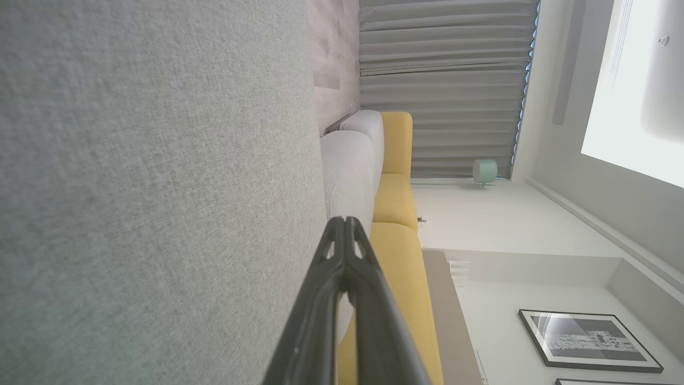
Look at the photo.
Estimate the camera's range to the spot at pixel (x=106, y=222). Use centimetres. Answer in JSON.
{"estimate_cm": 10.0}
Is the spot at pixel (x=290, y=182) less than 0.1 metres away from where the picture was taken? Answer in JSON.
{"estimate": false}
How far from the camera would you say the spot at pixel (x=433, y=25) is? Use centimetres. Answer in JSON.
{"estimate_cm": 303.2}
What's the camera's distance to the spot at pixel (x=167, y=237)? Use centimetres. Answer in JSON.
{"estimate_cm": 12.6}
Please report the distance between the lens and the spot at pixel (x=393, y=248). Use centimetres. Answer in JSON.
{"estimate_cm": 149.1}
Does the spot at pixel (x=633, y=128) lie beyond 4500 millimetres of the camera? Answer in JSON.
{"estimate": false}
